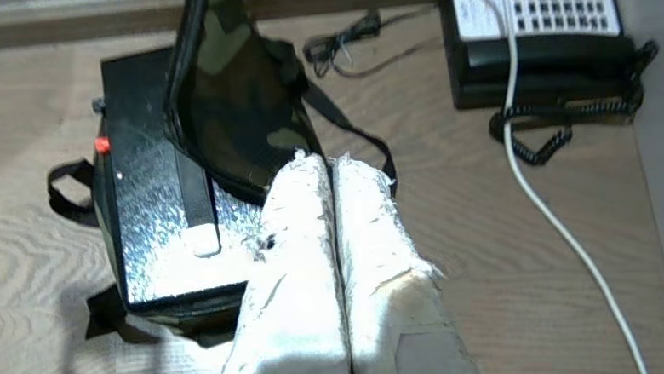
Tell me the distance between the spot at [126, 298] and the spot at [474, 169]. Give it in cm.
about 43.0 cm

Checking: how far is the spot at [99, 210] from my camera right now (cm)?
about 54.2 cm

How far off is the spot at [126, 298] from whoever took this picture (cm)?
about 49.6 cm

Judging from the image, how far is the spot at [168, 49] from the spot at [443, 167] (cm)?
about 35.1 cm

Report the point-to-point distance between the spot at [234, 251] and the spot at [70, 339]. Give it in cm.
about 27.7 cm

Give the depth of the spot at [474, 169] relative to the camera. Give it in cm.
about 68.7 cm

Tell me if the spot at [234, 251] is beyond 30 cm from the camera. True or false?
true

